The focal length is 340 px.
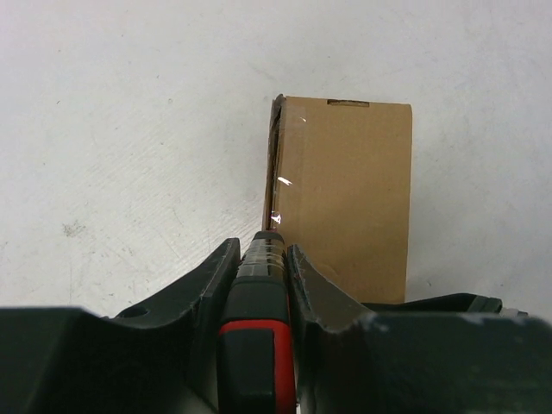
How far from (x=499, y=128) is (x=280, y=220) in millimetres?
208

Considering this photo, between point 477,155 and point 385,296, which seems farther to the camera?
point 477,155

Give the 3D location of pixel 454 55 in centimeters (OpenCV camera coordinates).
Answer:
(15.7, -13.5, 29.2)

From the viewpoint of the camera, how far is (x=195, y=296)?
0.086 meters

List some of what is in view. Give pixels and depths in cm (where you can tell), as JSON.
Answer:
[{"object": "red-and-black utility knife", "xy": [255, 344], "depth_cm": 7.8}, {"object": "clear glossy tape strip", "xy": [289, 172]}]

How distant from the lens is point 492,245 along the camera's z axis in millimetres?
276

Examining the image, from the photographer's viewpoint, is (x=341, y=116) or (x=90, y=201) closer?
(x=341, y=116)

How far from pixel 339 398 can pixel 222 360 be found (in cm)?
3.4

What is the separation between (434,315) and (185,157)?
0.926 feet

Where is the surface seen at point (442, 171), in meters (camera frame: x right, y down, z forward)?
(0.141, -0.033, 0.283)

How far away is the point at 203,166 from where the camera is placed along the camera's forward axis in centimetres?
29.3

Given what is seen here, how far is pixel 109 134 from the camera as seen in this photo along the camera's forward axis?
11.75 inches

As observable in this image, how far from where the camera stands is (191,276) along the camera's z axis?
10.2 centimetres

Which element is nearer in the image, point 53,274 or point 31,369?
point 31,369

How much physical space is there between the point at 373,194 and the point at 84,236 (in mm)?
242

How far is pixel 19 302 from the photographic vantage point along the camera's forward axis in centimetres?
28.8

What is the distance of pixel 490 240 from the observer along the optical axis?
276 mm

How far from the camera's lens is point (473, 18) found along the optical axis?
0.966ft
